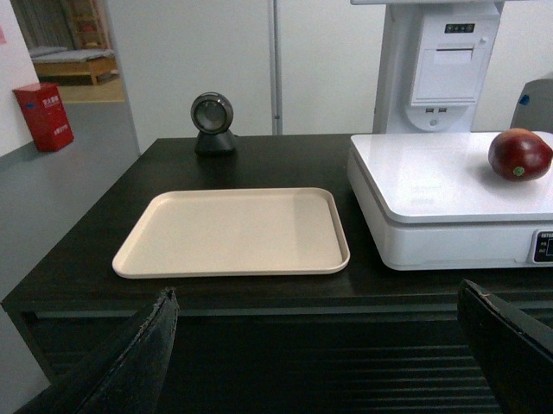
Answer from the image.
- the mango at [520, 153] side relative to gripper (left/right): right
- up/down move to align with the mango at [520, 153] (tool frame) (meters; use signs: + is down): 0.077
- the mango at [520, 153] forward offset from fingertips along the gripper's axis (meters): 0.314
